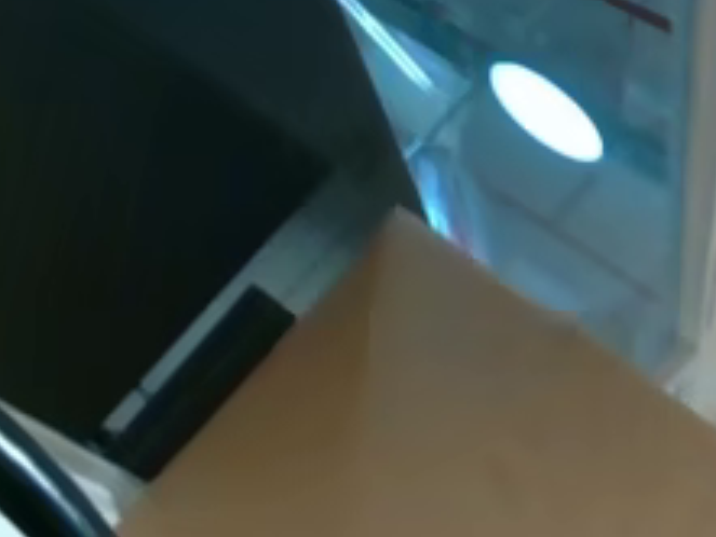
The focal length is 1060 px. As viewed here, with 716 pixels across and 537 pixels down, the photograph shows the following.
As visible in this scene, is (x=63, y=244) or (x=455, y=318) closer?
(x=63, y=244)

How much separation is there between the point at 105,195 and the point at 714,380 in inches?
102.58

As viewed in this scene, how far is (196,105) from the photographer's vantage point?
90.6cm

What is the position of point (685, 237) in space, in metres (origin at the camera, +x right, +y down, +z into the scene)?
(0.628, -0.060, 2.220)

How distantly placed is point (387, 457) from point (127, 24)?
1.464ft

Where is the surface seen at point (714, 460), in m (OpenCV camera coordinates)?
(0.279, 0.156, 0.907)

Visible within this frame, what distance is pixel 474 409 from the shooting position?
0.962 metres

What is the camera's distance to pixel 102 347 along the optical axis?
0.994 m

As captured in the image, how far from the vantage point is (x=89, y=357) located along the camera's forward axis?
98.5 cm

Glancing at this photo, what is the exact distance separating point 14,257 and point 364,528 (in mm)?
391

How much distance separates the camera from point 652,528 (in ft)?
2.948

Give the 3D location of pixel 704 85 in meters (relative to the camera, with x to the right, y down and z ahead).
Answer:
(0.495, -0.268, 1.656)

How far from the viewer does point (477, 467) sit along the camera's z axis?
0.945 m

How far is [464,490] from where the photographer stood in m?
0.942

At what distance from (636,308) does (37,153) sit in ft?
7.783

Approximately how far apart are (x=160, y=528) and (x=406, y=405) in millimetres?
264

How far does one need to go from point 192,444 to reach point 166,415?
4.0 cm

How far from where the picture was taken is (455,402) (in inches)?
38.18

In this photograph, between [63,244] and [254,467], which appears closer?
[63,244]

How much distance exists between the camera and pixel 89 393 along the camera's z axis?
3.318 ft
